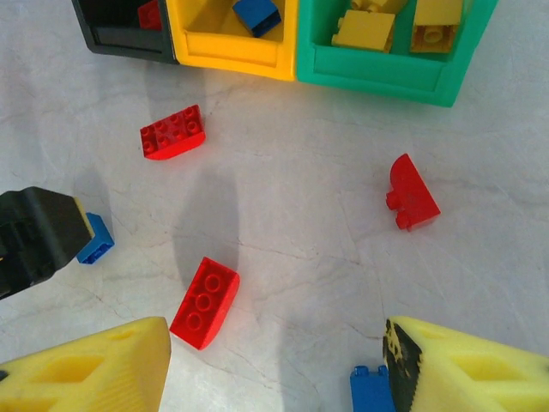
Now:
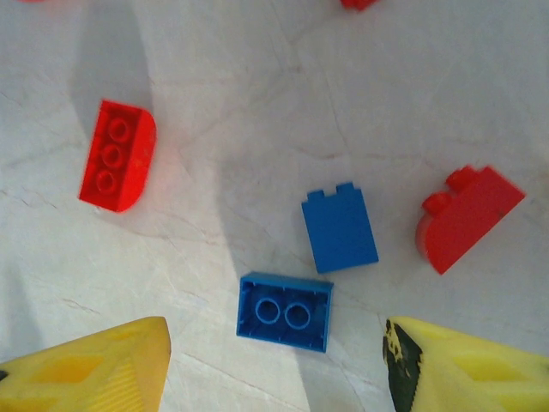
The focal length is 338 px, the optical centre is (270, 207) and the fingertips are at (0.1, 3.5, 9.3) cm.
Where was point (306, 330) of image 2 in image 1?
out of view
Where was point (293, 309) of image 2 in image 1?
out of view
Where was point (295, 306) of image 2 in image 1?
out of view
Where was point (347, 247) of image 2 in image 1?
out of view
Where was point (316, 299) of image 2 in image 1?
out of view
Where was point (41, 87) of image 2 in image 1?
[150, 223]
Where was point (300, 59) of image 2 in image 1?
[360, 255]
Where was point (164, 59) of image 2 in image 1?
[253, 228]
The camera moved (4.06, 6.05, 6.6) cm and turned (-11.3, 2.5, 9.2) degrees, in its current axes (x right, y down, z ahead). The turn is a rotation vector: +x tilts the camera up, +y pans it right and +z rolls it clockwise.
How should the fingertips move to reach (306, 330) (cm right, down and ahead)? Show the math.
Same point in image 1: out of view, so can't triangulate
Depth ≈ 17.9 cm
Right of the camera = (x − centre x) × depth ÷ focal length = (306 − 270) × 17.9 ÷ 338 = 1.9 cm
Down from the camera = (y − centre y) × depth ÷ focal length = (330 − 207) × 17.9 ÷ 338 = 6.5 cm
Offset = (right, down, depth) − fingertips = (1.9, 6.5, 17.9) − (0.1, 3.5, 9.3) = (1.8, 3.0, 8.6) cm
Would closing now pinch that exact spot? no
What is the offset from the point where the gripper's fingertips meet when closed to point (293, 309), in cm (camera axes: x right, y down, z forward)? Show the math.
Same point in image 1: out of view, so can't triangulate
Depth ≈ 18.1 cm
Right of the camera = (x − centre x) × depth ÷ focal length = (293 − 270) × 18.1 ÷ 338 = 1.2 cm
Down from the camera = (y − centre y) × depth ÷ focal length = (309 − 207) × 18.1 ÷ 338 = 5.5 cm
Offset = (right, down, depth) − fingertips = (1.2, 5.5, 18.1) − (0.1, 3.5, 9.3) = (1.1, 2.0, 8.8) cm
Would closing now pinch that exact spot? no
